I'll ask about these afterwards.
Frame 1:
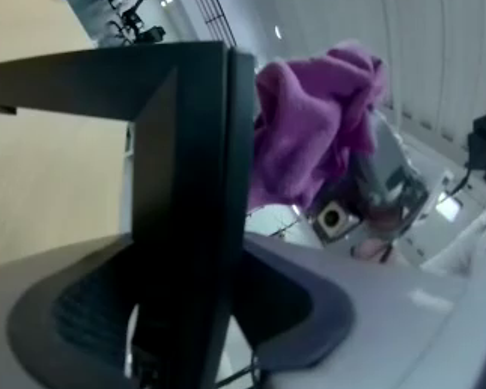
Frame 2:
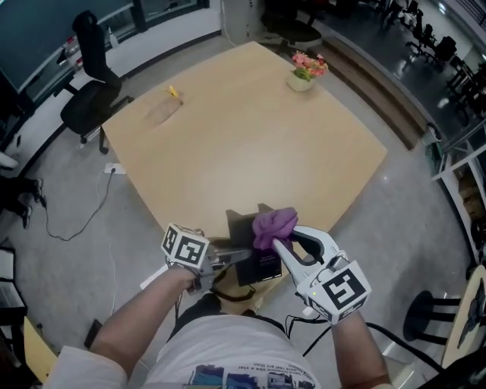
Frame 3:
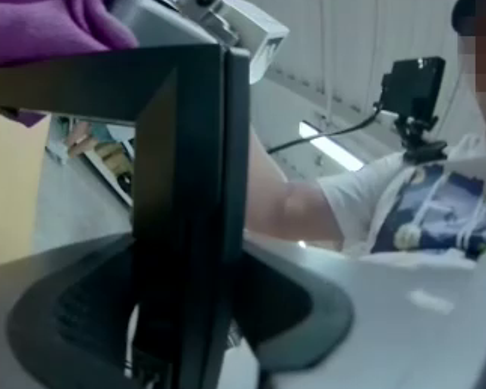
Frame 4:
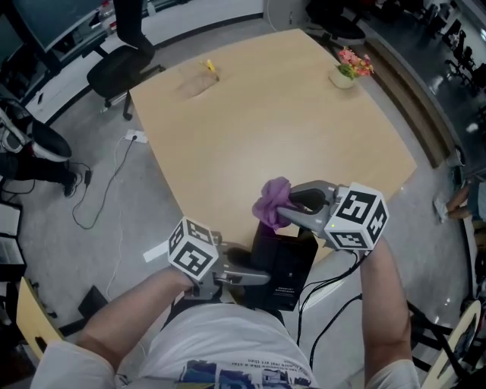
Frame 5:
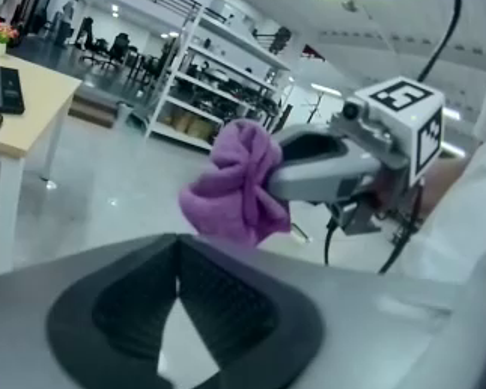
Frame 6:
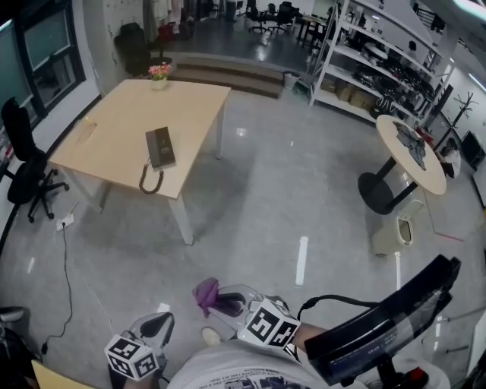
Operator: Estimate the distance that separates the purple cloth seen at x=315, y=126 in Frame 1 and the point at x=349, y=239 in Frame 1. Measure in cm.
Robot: About 14.7 cm
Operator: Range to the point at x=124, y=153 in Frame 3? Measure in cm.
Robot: About 251.8 cm
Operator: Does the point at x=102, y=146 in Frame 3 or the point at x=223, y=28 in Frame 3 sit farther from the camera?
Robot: The point at x=102, y=146 in Frame 3
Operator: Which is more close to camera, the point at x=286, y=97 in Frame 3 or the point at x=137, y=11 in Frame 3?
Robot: The point at x=137, y=11 in Frame 3
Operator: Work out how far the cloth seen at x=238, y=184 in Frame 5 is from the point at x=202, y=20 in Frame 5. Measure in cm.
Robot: About 293.4 cm
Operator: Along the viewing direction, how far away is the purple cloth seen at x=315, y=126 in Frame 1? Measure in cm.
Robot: About 13.0 cm
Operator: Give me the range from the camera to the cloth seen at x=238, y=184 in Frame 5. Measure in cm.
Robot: About 17.6 cm
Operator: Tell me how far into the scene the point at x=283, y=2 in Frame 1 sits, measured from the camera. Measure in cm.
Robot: About 221.1 cm
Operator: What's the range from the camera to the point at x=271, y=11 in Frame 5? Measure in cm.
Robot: About 286.7 cm
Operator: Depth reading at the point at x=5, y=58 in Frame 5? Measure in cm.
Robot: About 59.0 cm
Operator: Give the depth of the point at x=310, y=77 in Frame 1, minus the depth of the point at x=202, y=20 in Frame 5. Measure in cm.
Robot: -208.4 cm
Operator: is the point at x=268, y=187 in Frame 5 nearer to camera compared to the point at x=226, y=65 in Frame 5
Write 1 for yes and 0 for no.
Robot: 1
